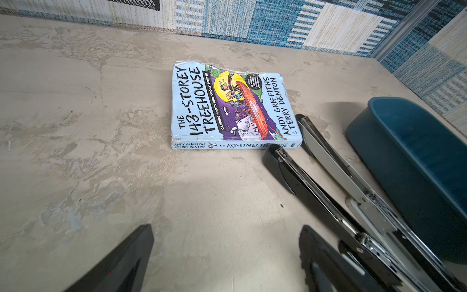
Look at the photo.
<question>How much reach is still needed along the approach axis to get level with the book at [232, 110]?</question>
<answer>18.1 cm.</answer>
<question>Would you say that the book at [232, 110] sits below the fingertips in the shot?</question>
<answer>Nope.</answer>
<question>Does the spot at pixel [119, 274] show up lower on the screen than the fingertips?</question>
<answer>Yep.</answer>
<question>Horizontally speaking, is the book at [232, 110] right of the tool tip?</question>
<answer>Yep.</answer>
